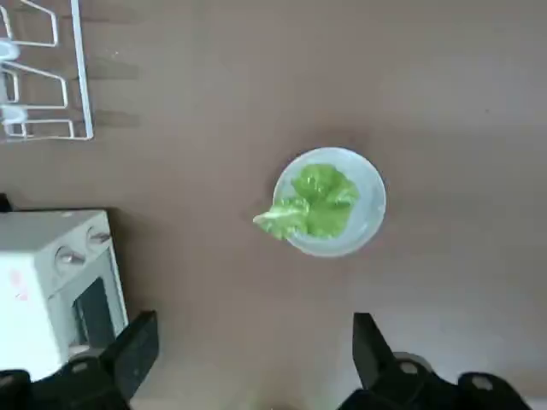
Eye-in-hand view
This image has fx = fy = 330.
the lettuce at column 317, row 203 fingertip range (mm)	404
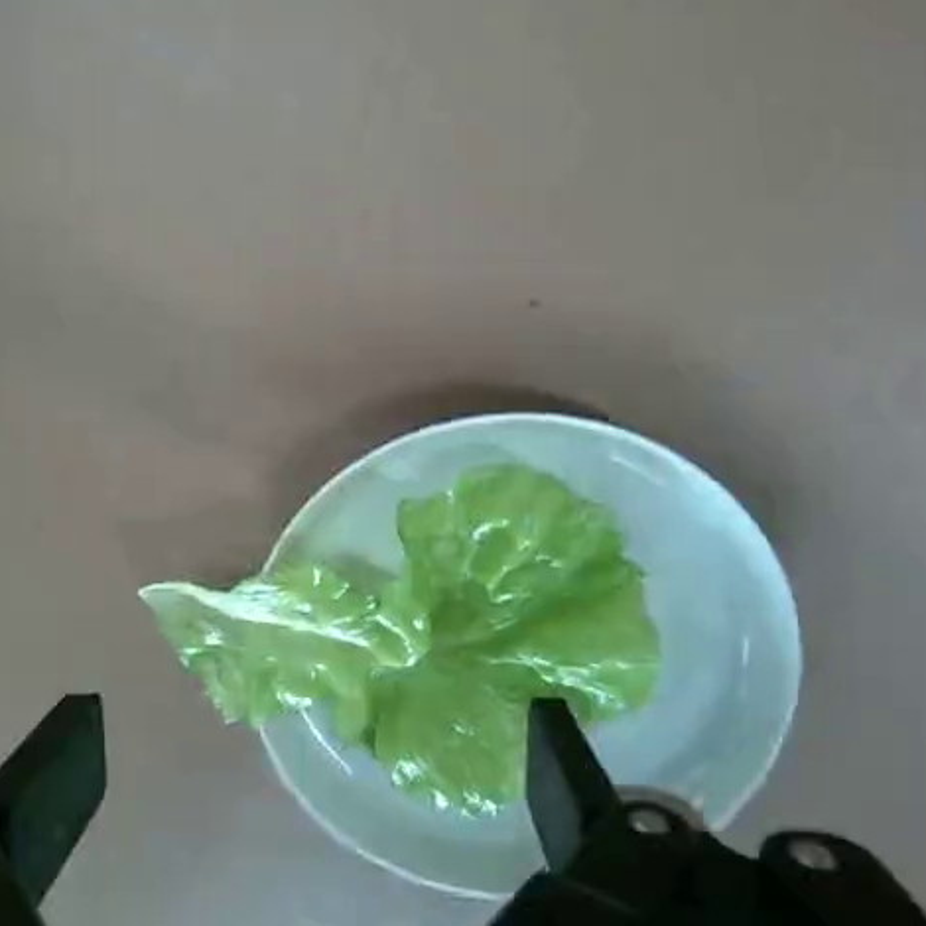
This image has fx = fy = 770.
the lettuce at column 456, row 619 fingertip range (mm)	112
